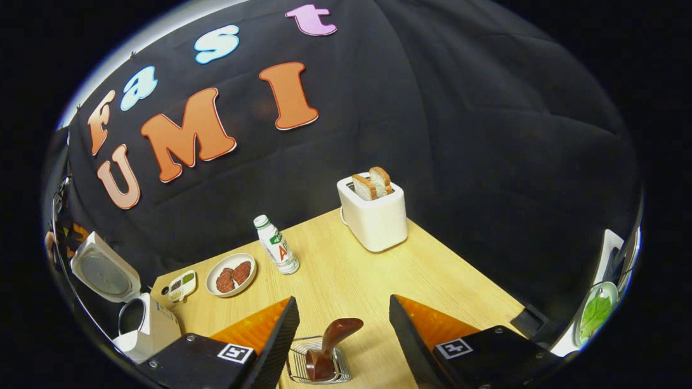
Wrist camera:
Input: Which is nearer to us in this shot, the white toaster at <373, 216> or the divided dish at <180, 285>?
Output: Looking at the white toaster at <373, 216> and the divided dish at <180, 285>, what sits nearer the lens is the white toaster.
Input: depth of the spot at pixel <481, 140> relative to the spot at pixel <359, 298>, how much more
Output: How much farther the spot at pixel <481, 140> is than the spot at pixel <359, 298> from the camera: 21.3 centimeters.
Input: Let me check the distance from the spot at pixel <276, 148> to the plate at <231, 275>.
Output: The distance separating the spot at pixel <276, 148> and the plate at <231, 275> is roughly 53.3 centimeters.
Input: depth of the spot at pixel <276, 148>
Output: Along the camera's viewing axis, the spot at pixel <276, 148> is 71.5 centimeters out.
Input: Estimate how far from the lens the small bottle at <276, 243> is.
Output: From the viewpoint of this photo, the small bottle at <276, 243> is 46.9 centimeters away.
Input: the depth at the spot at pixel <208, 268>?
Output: The distance between the lens and the spot at pixel <208, 268> is 62.4 centimeters.
